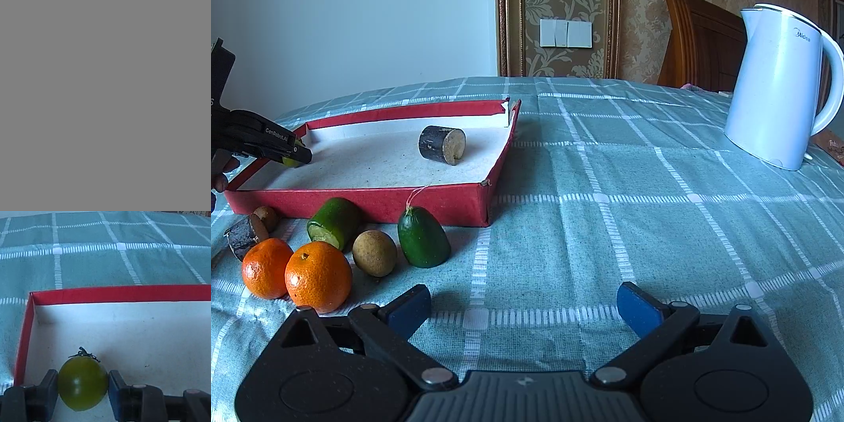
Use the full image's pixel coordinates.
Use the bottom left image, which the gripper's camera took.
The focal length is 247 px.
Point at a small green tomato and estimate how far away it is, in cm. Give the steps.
Pixel: (82, 383)
Endpoints: (63, 364), (101, 401)
Apparent span = √((101 - 63)² + (401 - 364)²) = 53 px
Real span ≈ 3.1 cm
Distance from the camera = focal length · real span / apparent span = 247 · 3.1 / 53 = 14.4 cm
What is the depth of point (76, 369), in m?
0.137
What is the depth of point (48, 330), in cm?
21.2
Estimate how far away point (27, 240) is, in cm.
36.0
